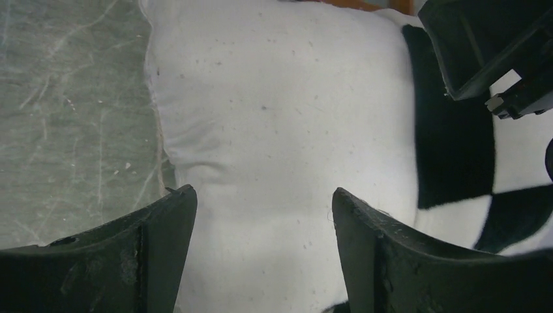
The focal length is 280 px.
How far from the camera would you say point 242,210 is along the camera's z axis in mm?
201

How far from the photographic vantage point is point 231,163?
0.653ft

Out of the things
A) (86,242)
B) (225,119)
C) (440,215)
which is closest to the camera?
(86,242)

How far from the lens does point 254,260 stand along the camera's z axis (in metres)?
0.204

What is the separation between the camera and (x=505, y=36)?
0.486ft

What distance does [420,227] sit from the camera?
0.798 feet

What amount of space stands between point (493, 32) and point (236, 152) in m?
0.167

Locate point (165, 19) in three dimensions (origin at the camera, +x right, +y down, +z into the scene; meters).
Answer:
(-0.080, -0.101, 0.204)

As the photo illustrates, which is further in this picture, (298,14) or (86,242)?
(298,14)

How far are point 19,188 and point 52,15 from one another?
17.1 cm

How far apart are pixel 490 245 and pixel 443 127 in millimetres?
156

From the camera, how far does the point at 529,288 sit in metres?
0.038

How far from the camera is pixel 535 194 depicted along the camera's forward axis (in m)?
0.310

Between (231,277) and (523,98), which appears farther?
(231,277)

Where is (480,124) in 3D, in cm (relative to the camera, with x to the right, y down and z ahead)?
(19.1, -3.1, 25.9)

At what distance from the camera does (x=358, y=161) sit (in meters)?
0.217

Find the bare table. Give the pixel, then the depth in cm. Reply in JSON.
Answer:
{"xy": [66, 98], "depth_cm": 27.9}

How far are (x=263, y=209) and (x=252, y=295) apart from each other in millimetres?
65
